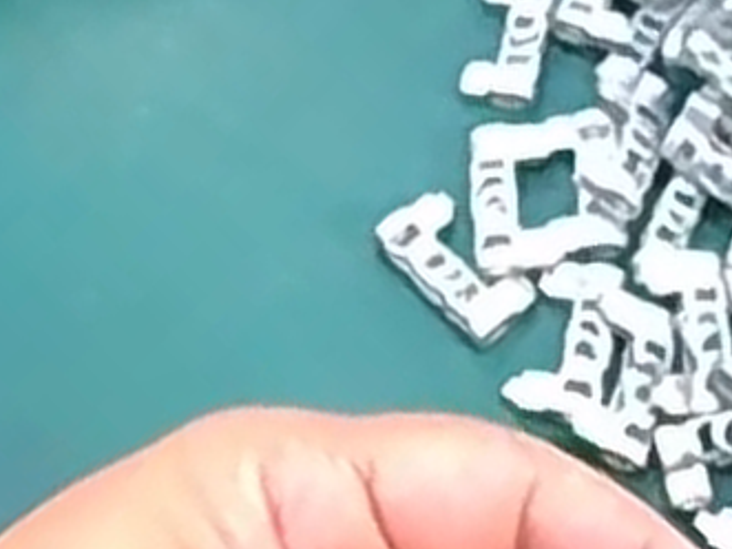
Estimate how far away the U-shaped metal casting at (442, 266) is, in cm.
32.4
